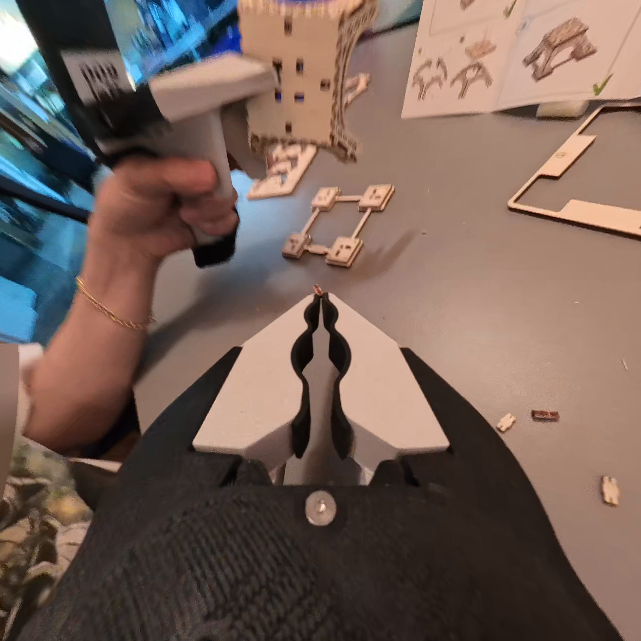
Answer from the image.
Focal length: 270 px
Prompt: the depth at the surface at <398, 314>? A rough figure will do. Use a full sentence.
Response: Seen from the camera, the surface at <398, 314> lies at a depth of 173 mm.

Prompt: depth of the surface at <619, 372>
A rough figure will do. Tell me briefly.
Response: The surface at <619, 372> is at a depth of 110 mm.

Prompt: Distance between the surface at <94, 544> and the surface at <632, 418> please
A rough figure will do. Use a full sentence.
Response: The 3D distance between the surface at <94, 544> and the surface at <632, 418> comes to 168 mm.

Prompt: Tell which is farther away: the surface at <330, 17> or the surface at <94, 544>. Use a full sentence.
Response: Checking the surface at <330, 17> against the surface at <94, 544>, the farther from the camera turns out to be the surface at <330, 17>.

Prompt: What distance is the surface at <174, 34> from the camera at? A rough figure will do. Use a full sentence.
Response: The photo places the surface at <174, 34> at a depth of 3729 mm.

Prompt: Between the surface at <619, 372> and the surface at <330, 17>, how far is it? A rough figure will do. Use a full sentence.
Response: The surface at <330, 17> and the surface at <619, 372> are 190 mm apart.

